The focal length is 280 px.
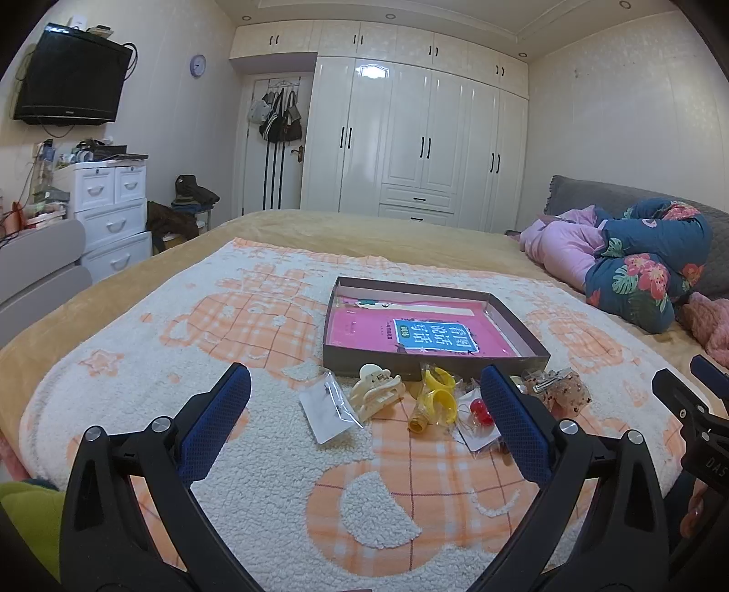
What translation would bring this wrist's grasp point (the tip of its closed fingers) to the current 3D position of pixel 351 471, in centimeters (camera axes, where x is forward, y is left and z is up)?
(5.3, 1.0, -10.5)

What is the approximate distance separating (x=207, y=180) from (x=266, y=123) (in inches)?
39.39

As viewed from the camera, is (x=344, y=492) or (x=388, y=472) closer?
(x=344, y=492)

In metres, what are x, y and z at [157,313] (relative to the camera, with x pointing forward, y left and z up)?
(0.346, 0.318, -0.035)

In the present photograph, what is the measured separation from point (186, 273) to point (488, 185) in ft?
9.656

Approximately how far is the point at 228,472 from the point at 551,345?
1.623 ft

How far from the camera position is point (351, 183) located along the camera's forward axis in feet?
8.642

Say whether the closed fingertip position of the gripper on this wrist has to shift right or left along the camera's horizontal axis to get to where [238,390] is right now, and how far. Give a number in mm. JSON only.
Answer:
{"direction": "left", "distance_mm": 47}

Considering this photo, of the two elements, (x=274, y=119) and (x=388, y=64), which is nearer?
(x=388, y=64)

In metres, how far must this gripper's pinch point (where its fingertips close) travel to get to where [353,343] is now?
0.243

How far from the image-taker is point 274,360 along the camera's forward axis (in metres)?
0.310

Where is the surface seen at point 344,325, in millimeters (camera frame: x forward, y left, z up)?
(412, 30, -52)

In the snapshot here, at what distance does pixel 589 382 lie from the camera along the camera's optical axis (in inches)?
11.77

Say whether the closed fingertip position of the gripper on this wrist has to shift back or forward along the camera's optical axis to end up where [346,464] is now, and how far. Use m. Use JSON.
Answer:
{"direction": "forward", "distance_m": 0.060}

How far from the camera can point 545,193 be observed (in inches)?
87.63

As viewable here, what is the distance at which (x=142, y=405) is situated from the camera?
7.55 inches

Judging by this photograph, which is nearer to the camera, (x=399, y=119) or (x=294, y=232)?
(x=294, y=232)

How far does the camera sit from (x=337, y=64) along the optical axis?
7.064ft

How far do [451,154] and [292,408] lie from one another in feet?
9.529

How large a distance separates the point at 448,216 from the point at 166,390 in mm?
2897

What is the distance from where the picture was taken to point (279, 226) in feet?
3.779

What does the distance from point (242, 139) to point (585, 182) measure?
361.2cm

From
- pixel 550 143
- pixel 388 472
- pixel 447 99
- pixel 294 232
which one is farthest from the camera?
pixel 447 99

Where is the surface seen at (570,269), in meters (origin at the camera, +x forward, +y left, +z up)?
(0.798, -0.730, 0.073)

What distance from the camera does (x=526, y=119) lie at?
2.351 metres

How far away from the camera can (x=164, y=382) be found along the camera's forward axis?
23.1 centimetres

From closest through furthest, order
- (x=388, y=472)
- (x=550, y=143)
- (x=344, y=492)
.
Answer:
(x=344, y=492), (x=388, y=472), (x=550, y=143)
